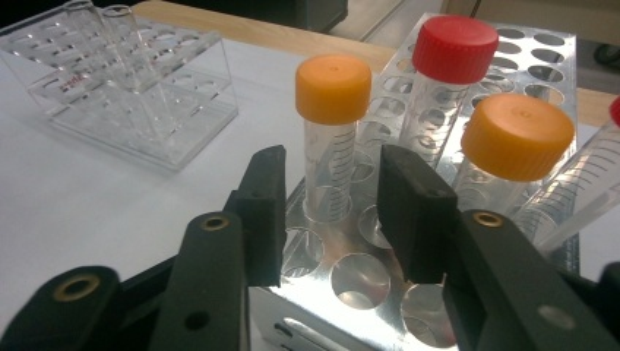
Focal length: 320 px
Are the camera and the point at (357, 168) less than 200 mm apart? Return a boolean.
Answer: True
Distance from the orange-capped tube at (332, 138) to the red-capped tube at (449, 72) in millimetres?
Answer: 36
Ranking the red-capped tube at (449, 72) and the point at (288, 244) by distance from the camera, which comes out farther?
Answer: point at (288, 244)
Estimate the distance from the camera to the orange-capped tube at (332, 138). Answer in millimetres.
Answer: 91
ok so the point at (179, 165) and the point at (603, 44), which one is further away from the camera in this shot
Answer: point at (603, 44)
